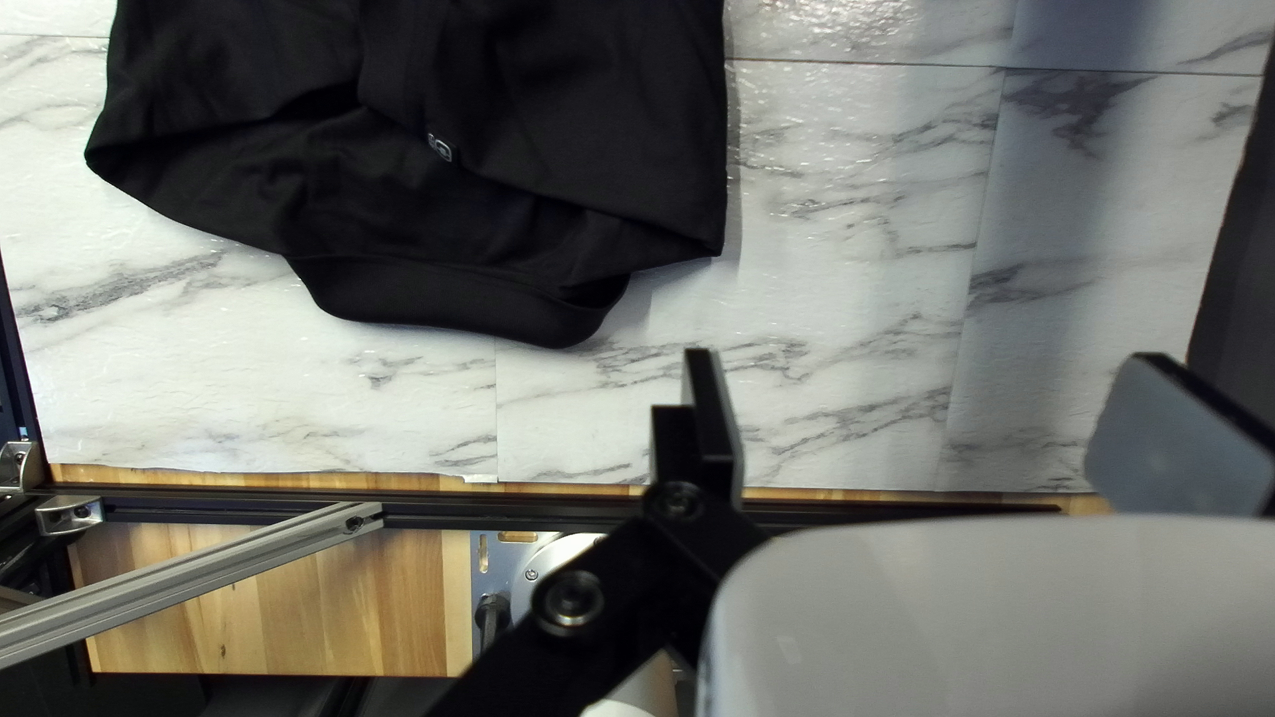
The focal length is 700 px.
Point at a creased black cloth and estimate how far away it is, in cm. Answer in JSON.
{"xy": [462, 148], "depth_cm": 38.7}
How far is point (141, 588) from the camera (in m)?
0.38
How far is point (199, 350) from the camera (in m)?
0.45
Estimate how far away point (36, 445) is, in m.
0.47
